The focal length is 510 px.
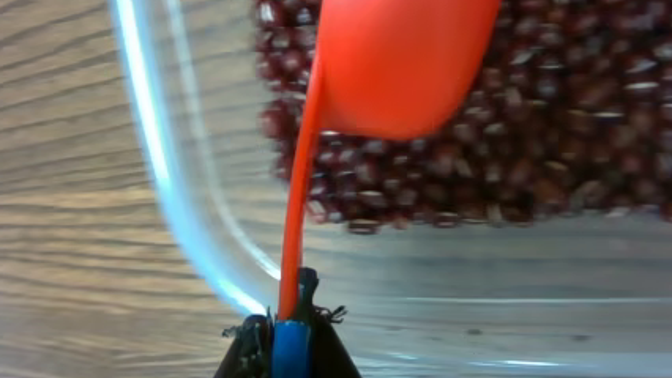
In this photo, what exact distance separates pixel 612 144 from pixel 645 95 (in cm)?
1.3

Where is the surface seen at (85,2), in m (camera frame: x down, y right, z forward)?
(-0.068, -0.091, 0.175)

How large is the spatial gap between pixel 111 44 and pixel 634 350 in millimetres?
202

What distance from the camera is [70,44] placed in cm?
18.2

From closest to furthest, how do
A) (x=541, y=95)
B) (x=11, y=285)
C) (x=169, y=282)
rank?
(x=541, y=95) → (x=169, y=282) → (x=11, y=285)

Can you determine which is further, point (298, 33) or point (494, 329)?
point (494, 329)

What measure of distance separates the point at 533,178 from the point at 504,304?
0.063 m

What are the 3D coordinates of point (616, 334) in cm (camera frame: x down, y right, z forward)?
(4.5, 8.6, 16.7)

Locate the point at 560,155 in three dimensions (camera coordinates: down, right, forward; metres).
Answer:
(-0.008, 0.052, 0.123)

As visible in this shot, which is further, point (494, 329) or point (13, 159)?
point (13, 159)

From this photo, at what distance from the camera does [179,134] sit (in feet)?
0.597

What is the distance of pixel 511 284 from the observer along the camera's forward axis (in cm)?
16.9

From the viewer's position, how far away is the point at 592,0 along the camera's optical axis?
119 mm

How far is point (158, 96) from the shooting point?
99 mm

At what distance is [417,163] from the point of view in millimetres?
131

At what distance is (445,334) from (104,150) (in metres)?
0.142

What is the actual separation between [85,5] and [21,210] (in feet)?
0.311

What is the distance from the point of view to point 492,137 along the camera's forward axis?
4.99 inches

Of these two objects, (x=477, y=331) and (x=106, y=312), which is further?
(x=106, y=312)

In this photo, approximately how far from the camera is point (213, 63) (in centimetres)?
17.1

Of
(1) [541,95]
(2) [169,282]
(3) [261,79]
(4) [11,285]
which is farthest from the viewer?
(4) [11,285]

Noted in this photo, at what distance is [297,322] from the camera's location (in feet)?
0.268

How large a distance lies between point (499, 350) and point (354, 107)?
114mm
